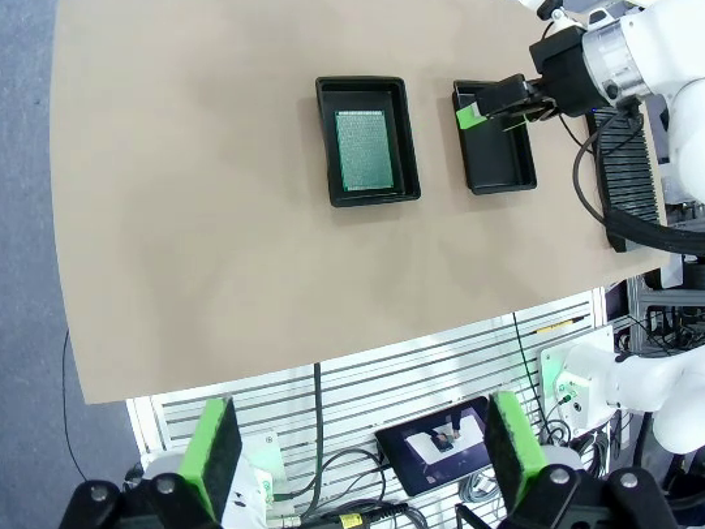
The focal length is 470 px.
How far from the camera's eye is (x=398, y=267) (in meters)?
0.698

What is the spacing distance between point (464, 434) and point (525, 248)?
1.192ft

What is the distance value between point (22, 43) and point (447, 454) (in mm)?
1730

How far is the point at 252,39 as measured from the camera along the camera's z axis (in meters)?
0.624

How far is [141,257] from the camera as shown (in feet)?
1.888

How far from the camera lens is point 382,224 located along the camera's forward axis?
2.266ft

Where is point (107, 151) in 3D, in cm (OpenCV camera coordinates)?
(-32.8, -15.0, 55.7)

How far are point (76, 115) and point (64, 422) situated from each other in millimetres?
1144

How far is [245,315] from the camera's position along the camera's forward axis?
24.47 inches

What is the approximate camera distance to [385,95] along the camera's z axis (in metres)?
0.692

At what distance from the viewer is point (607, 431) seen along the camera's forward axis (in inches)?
40.63

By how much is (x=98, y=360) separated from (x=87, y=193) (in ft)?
0.724

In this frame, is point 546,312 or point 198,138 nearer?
point 198,138

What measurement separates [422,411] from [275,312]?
1.297ft

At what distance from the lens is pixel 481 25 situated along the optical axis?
0.762m

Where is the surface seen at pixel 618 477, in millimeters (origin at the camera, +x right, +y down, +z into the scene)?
(63, 51, 91)

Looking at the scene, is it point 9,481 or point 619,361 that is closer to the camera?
point 619,361

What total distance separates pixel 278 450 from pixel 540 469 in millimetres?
732

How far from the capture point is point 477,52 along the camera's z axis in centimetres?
75.7

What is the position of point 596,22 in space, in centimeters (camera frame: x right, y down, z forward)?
(25.5, -25.4, 40.1)

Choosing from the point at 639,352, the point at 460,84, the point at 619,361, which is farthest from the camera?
the point at 639,352

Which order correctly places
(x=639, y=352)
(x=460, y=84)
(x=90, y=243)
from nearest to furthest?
(x=90, y=243)
(x=460, y=84)
(x=639, y=352)

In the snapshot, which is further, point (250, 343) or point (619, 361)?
point (619, 361)
